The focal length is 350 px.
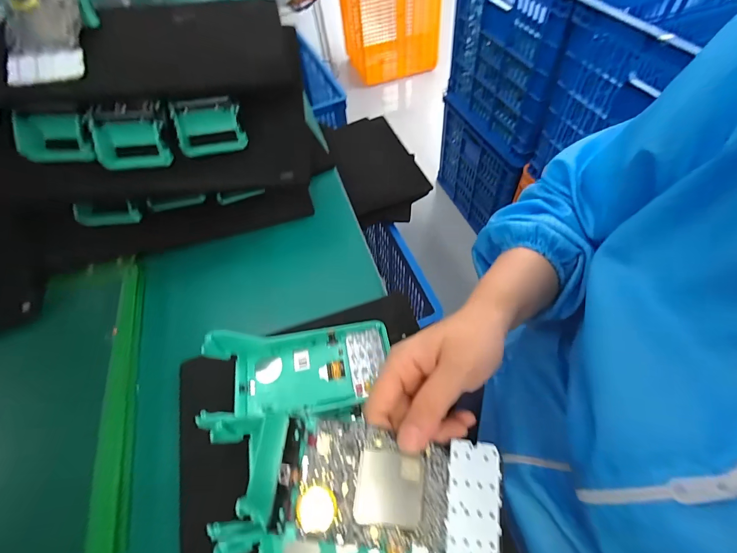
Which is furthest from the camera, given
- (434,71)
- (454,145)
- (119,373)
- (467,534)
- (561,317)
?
(434,71)

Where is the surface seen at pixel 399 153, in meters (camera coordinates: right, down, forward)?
(0.090, -0.356, 1.005)

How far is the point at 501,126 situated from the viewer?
40.20 inches

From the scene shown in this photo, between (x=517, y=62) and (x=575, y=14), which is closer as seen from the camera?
(x=575, y=14)

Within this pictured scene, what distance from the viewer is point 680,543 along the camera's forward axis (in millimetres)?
173

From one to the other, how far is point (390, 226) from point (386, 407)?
711mm

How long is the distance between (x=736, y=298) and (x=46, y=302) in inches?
23.91

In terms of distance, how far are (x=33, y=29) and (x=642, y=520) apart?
0.66 m

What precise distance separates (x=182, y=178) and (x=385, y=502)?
1.242ft

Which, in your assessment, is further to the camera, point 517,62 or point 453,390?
point 517,62

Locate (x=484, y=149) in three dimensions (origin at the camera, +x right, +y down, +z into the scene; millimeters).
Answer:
(375, -412, 1121)

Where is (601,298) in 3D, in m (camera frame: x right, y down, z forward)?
(0.162, 0.015, 0.242)

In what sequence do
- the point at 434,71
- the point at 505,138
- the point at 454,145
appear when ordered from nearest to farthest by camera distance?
the point at 505,138 → the point at 454,145 → the point at 434,71

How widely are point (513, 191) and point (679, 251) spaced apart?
918 mm

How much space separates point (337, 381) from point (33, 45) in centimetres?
46.3

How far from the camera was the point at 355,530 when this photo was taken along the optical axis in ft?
0.69

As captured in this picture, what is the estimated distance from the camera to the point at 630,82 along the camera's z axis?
608 millimetres

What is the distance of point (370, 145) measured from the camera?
102.9 cm

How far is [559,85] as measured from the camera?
0.76 m

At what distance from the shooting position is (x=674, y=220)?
200 mm

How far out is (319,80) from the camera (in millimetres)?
1506

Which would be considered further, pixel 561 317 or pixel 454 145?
pixel 454 145

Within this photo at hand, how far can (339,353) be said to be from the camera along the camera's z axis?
34.9 cm
